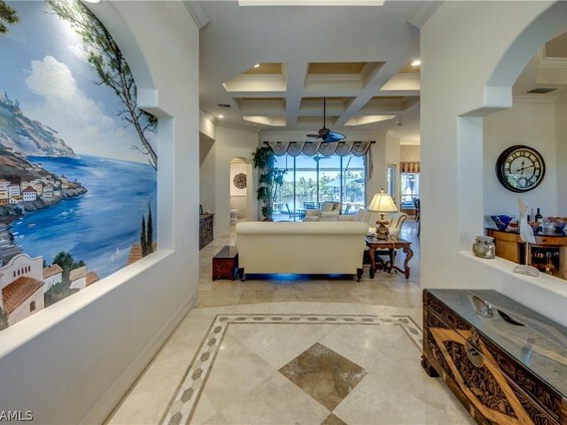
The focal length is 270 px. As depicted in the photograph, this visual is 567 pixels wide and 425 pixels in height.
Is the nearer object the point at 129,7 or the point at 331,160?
the point at 129,7

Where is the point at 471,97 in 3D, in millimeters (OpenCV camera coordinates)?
(1503, -924, 2149)

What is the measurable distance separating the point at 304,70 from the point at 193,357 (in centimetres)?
425

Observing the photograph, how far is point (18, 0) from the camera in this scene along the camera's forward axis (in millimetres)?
1218

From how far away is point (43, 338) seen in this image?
115cm

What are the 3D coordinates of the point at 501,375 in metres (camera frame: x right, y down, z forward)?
(1.01, 0.76, 1.25)

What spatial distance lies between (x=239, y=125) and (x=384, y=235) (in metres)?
5.41

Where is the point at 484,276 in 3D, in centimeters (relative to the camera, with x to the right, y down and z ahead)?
(151, 48, 203)

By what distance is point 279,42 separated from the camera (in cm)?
352

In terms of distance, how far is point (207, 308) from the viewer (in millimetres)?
3061

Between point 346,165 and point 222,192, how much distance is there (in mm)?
4622

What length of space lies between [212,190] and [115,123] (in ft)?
19.0

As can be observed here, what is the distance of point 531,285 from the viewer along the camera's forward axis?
1.63 m

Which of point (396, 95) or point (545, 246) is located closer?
point (545, 246)

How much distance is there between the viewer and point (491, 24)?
1967mm

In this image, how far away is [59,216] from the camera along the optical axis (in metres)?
1.43

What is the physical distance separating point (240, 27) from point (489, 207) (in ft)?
15.4

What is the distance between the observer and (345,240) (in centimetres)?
391

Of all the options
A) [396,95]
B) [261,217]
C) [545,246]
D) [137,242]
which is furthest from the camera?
[261,217]

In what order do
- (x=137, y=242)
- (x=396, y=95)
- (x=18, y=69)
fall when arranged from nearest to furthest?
(x=18, y=69) → (x=137, y=242) → (x=396, y=95)

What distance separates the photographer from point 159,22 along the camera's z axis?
2.20m

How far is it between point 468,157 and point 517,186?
3129 millimetres

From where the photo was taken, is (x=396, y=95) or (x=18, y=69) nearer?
(x=18, y=69)
